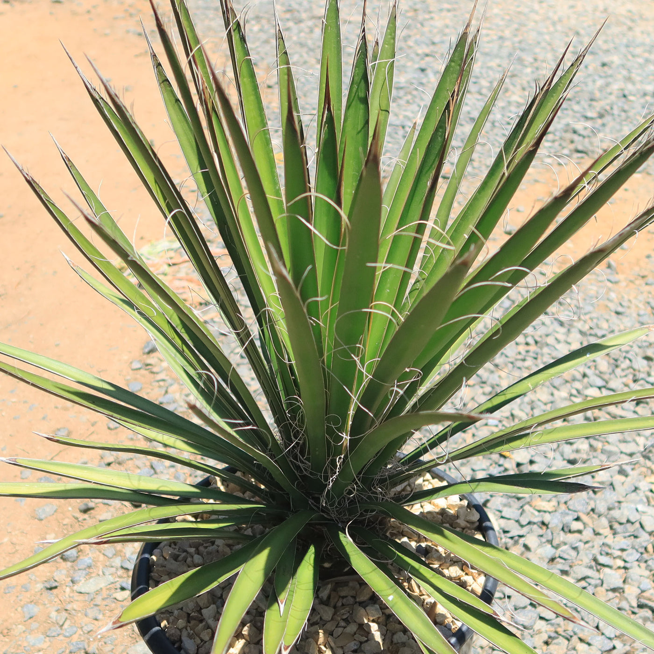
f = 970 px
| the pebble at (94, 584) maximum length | 49 mm |
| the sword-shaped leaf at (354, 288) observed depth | 755 mm |
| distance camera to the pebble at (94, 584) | 1196 mm |
